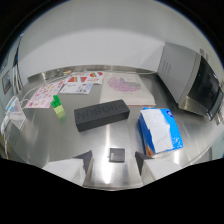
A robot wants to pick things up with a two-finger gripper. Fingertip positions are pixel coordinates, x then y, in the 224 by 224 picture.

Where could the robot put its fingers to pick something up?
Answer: [[104, 155], [128, 155]]

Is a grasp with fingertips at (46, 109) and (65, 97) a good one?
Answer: Yes

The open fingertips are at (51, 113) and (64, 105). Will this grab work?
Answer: No

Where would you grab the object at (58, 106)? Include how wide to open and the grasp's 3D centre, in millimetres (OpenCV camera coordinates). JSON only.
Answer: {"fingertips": [[46, 108], [65, 100]], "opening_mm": 75, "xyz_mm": [-193, -29, 252]}

